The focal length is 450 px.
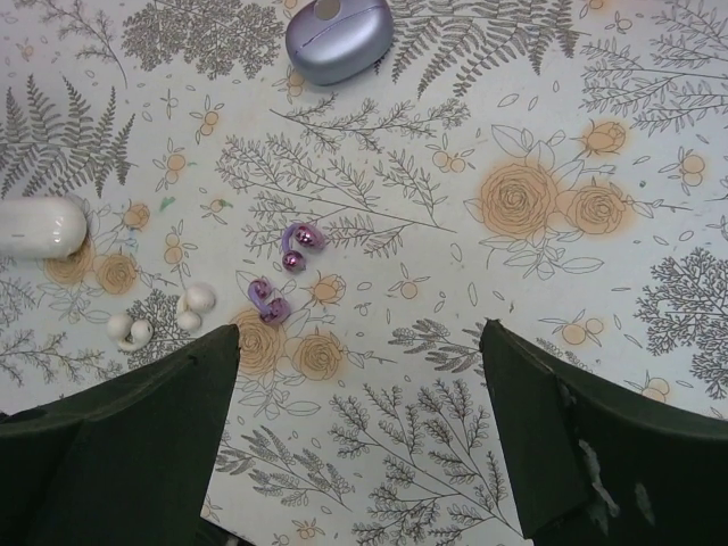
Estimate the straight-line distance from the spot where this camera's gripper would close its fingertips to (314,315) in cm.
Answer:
11.5

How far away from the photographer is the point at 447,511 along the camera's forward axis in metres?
0.236

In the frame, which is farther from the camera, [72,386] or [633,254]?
[72,386]

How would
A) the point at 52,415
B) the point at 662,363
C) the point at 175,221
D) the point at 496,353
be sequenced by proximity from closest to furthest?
the point at 52,415
the point at 496,353
the point at 662,363
the point at 175,221

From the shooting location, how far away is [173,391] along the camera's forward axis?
10.0cm

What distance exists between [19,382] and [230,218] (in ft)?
0.605

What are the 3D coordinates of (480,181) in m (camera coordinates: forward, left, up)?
(0.249, -0.065, 0.054)

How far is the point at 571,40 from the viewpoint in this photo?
247 millimetres

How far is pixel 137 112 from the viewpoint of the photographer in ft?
0.983

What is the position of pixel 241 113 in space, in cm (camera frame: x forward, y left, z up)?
(28.3, 7.8, 10.5)

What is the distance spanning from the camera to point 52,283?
30.0cm

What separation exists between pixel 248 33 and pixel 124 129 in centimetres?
10.6

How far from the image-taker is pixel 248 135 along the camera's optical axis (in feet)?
0.922

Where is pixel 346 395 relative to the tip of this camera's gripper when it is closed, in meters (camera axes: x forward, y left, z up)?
(0.104, 0.009, -0.047)

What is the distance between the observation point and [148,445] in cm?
8.8

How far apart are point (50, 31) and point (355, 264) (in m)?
0.288

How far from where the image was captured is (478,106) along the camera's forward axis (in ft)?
0.833

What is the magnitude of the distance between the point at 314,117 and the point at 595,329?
0.200 meters

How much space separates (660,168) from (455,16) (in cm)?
14.4

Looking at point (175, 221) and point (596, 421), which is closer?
point (596, 421)

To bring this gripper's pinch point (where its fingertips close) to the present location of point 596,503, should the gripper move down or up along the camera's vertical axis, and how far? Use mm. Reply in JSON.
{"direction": "down", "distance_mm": 20}

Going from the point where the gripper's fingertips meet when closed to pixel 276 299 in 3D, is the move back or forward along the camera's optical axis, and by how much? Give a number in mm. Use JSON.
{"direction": "forward", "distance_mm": 104}

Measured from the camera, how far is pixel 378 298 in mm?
255

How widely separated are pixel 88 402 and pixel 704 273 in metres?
0.265

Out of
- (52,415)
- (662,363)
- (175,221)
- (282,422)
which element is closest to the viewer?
(52,415)

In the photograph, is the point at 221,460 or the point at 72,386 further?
the point at 72,386

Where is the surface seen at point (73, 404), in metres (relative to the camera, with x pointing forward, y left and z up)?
(0.082, 0.054, -0.023)
